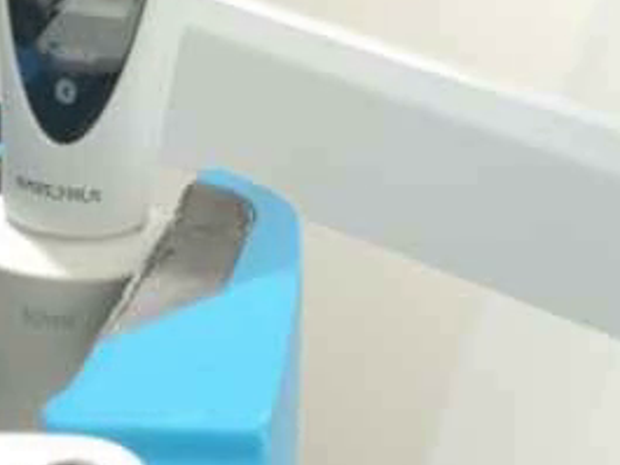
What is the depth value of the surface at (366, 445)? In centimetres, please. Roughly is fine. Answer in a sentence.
The z-distance from the camera to the surface at (366, 445) is 119cm.
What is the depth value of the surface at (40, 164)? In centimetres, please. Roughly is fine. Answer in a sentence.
The z-distance from the camera to the surface at (40, 164) is 12cm.
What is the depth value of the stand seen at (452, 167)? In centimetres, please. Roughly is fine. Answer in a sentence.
The z-distance from the camera to the stand seen at (452, 167) is 26cm.
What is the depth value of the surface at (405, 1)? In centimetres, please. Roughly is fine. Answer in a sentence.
The z-distance from the camera to the surface at (405, 1) is 108cm.
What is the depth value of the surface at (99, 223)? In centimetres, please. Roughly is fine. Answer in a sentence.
The z-distance from the camera to the surface at (99, 223) is 12cm.
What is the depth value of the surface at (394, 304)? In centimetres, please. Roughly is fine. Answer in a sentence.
The z-distance from the camera to the surface at (394, 304) is 114cm.
